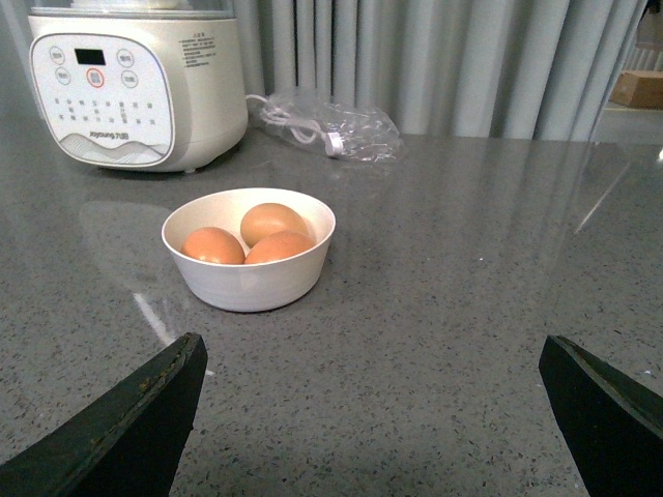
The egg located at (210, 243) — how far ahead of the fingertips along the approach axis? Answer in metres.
0.159
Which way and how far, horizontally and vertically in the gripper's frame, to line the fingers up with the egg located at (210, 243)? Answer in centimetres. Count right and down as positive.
[-8.7, 5.9]
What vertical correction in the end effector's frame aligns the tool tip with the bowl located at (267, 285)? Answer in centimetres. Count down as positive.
7.5
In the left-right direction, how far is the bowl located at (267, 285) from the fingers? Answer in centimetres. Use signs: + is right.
-4.8
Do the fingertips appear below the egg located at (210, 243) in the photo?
Yes.
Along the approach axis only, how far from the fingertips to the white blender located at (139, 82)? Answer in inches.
14.3
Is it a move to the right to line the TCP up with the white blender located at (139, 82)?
No.
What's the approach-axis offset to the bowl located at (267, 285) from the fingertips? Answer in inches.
5.3
